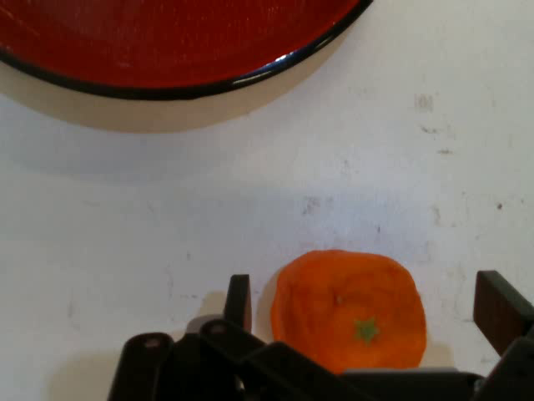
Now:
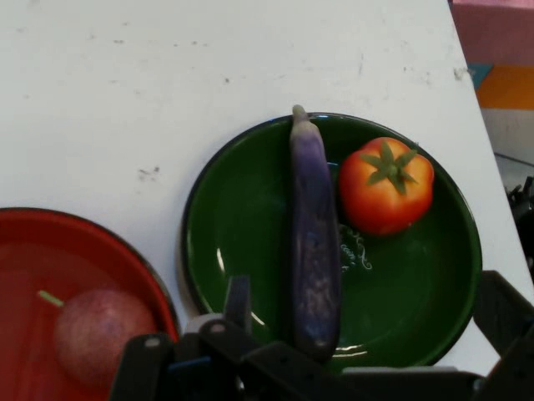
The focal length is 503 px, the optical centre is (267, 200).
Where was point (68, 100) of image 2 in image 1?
out of view
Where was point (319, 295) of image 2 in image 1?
out of view
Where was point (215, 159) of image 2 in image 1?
out of view
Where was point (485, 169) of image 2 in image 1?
out of view
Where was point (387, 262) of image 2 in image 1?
out of view
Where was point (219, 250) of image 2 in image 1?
out of view
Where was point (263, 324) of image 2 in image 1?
out of view
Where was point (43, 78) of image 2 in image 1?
out of view
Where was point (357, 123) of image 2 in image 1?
out of view
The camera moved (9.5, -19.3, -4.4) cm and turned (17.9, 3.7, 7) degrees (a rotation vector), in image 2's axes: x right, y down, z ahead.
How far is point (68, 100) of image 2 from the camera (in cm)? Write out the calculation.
Match in image 1: out of view, so can't triangulate
Depth: about 46.1 cm
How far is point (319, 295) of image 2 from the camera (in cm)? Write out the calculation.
Match in image 1: out of view, so can't triangulate
Depth: about 34.4 cm
